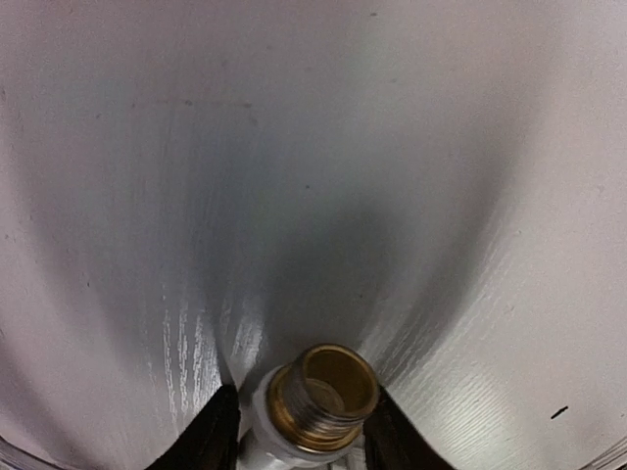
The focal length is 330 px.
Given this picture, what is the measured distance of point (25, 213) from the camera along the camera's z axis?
0.203ft

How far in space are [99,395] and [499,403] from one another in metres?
0.16

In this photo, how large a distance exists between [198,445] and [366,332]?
49 millimetres

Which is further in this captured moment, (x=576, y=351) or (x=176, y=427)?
(x=176, y=427)

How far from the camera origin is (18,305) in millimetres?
79

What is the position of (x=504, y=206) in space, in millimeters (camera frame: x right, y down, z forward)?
(41, -5, 61)

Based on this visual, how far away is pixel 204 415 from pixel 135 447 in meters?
0.12

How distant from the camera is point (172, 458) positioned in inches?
2.14

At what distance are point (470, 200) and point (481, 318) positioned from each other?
0.123ft

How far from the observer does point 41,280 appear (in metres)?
0.07

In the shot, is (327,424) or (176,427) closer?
(327,424)

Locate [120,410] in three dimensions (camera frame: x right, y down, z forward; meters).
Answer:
(-0.077, 0.076, 0.111)

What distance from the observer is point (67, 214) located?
0.204 ft

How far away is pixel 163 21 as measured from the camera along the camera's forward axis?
0.04 m

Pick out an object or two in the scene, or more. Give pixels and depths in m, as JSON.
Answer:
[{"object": "white faucet", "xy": [323, 395], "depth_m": 0.067}]

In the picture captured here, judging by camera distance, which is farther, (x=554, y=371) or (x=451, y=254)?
(x=554, y=371)

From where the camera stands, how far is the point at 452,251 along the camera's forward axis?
0.07 m

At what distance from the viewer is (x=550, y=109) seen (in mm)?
50
